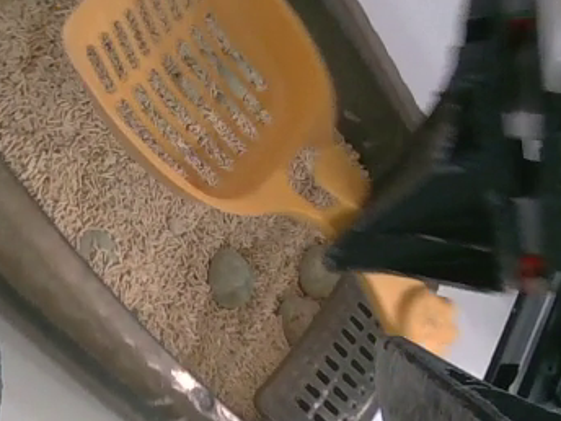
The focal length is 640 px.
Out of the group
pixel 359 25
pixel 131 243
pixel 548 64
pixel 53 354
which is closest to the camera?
pixel 548 64

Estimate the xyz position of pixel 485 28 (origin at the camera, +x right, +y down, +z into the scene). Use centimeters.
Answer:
(6.9, -6.1, 23.4)

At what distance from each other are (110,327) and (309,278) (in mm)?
187

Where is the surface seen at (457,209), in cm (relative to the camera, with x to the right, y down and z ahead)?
(6.6, 0.0, 25.0)

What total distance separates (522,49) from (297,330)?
23.4cm

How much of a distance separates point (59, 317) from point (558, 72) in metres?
0.20

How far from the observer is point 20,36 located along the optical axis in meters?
0.32

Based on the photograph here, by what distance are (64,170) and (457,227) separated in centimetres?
18.9

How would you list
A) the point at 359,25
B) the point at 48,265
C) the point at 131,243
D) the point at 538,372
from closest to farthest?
the point at 48,265 → the point at 131,243 → the point at 359,25 → the point at 538,372

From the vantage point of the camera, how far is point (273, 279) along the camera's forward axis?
0.41m

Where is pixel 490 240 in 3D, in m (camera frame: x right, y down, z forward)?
(0.079, 0.012, 0.254)

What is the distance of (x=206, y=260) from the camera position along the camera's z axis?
1.230ft

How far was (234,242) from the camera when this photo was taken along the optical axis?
1.279ft

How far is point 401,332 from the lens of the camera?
1.043ft

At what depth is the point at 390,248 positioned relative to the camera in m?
0.28

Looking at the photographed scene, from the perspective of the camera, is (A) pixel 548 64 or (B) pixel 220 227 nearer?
(A) pixel 548 64

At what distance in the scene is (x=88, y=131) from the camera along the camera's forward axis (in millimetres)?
333

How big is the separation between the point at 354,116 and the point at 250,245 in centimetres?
11.6

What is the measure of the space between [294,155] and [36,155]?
12.8 centimetres

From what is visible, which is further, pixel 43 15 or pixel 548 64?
pixel 43 15

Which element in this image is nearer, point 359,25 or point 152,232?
point 152,232

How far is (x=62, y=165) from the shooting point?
315 millimetres

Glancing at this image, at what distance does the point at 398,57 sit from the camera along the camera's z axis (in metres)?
0.54
